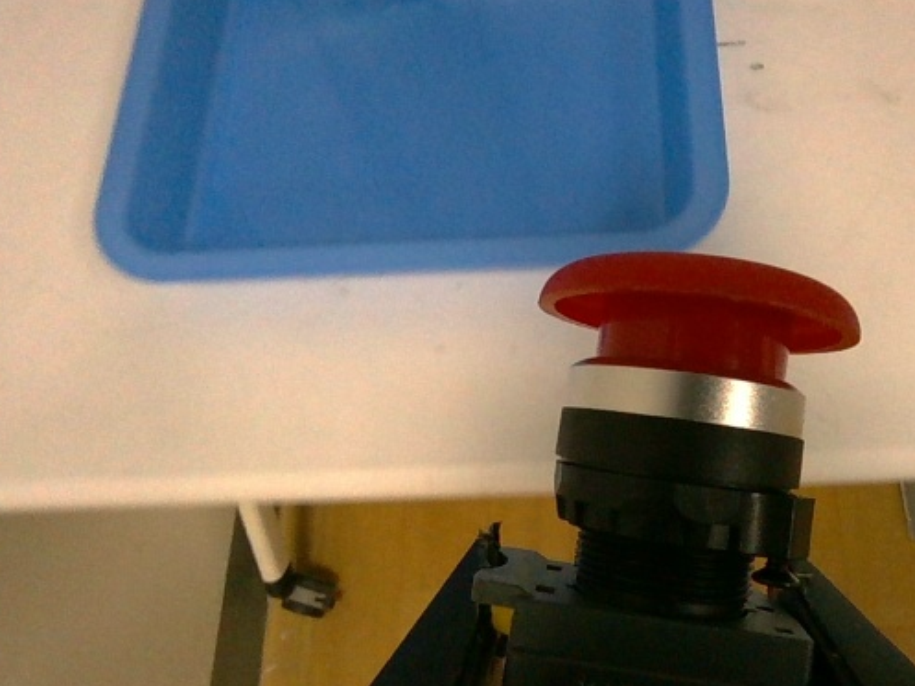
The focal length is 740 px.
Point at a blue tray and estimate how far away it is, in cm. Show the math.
Position in the image: (485, 107)
Edge pixels: (122, 105), (718, 105)
Size in pixels = 718 - 122 = 596 px
Real size ≈ 27.6 cm
Distance from the camera = focal length × real size / size in pixels = 740 × 27.6 / 596 = 34.3 cm
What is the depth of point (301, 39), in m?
0.384
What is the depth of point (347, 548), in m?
1.024
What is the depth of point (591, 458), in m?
0.080
